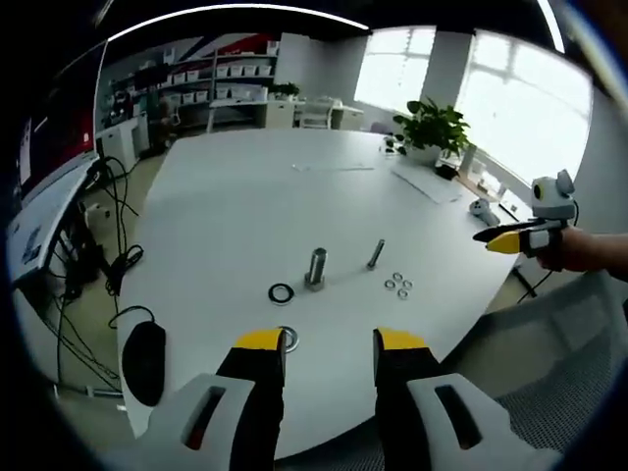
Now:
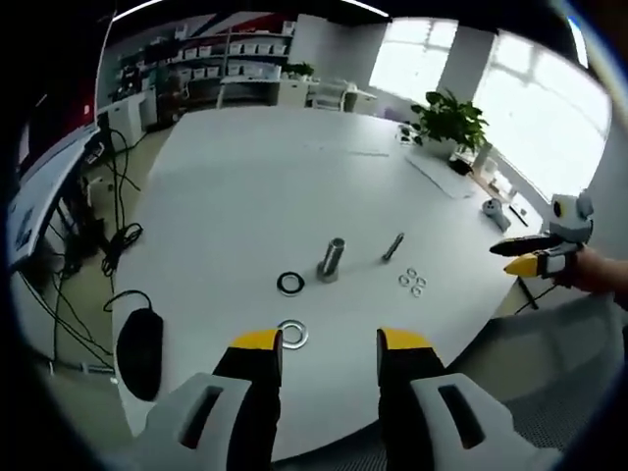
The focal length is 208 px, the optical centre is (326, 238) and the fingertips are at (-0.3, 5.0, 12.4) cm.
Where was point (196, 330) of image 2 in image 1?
[197, 339]
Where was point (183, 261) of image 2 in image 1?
[182, 278]
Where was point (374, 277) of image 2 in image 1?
[360, 283]
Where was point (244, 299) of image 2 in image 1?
[239, 310]
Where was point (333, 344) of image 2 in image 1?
[324, 348]
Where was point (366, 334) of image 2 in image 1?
[356, 338]
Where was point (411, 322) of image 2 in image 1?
[401, 323]
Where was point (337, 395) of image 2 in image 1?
[333, 396]
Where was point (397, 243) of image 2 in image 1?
[379, 250]
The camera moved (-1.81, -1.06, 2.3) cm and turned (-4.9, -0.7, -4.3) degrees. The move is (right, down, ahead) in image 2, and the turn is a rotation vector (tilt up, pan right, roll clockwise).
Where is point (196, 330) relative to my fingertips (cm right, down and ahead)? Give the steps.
Same point in image 1: (197, 339)
Lens distortion: too large to triangulate
Depth ≈ 19.3 cm
Right of the camera ≈ -15.4 cm
Down from the camera ≈ 10.9 cm
Offset = (right, down, depth) − fingertips = (-15.4, 10.9, 19.3) − (-0.3, 5.0, 12.4) = (-15.1, 5.9, 6.9) cm
Between the fingers? no
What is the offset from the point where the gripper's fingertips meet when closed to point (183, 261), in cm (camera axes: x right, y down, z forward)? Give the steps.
Same point in image 1: (182, 278)
Lens distortion: too large to triangulate
Depth ≈ 24.7 cm
Right of the camera ≈ -20.7 cm
Down from the camera ≈ 3.4 cm
Offset = (right, down, depth) − fingertips = (-20.7, 3.4, 24.7) − (-0.3, 5.0, 12.4) = (-20.4, -1.6, 12.3) cm
Between the fingers? no
